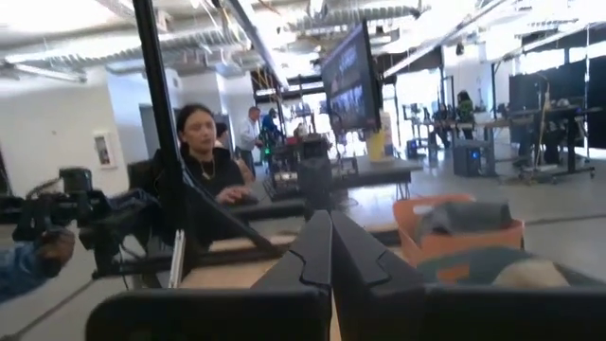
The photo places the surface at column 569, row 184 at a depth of 3.77 m.
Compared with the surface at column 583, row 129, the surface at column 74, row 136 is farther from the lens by 0.65 m.
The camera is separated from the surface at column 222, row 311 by 0.04 m.
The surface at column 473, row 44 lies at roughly 4.77 m from the camera.
